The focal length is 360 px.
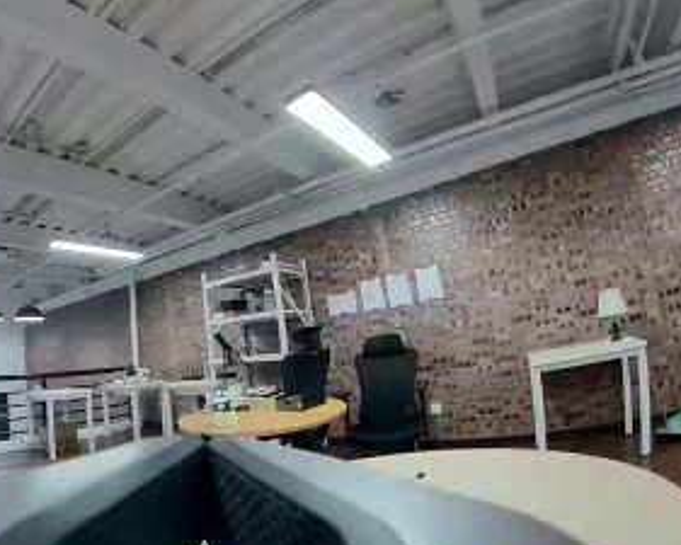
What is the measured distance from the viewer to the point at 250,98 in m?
2.57

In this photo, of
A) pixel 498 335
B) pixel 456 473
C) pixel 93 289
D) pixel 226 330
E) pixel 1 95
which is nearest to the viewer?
pixel 456 473

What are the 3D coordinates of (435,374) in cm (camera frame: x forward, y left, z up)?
(339.3, -86.9, -90.2)

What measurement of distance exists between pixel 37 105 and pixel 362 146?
235.6 cm

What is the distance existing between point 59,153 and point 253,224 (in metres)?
2.33

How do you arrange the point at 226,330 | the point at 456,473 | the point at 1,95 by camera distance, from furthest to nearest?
the point at 226,330, the point at 1,95, the point at 456,473

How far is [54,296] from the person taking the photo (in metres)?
4.78

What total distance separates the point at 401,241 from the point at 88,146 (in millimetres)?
3016

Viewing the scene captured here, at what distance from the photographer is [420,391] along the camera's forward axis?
263.9cm

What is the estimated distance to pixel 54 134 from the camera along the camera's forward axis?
219.4 centimetres

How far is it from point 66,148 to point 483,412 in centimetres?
430.0

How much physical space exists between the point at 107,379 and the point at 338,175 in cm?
427.7

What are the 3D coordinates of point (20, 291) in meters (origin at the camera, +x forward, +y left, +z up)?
(4.324, 4.985, -0.370)

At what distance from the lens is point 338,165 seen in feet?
13.01

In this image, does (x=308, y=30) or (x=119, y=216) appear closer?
(x=308, y=30)

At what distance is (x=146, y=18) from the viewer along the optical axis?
1.56 m

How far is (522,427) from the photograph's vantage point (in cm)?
305.2

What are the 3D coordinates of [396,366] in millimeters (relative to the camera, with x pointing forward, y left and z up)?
(2967, -453, -736)

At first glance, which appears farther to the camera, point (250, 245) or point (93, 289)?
point (93, 289)

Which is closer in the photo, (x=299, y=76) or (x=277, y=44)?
(x=277, y=44)

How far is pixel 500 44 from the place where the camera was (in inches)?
100.08

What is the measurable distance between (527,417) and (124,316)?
16.552 feet

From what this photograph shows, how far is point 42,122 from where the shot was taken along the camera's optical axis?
2.02m
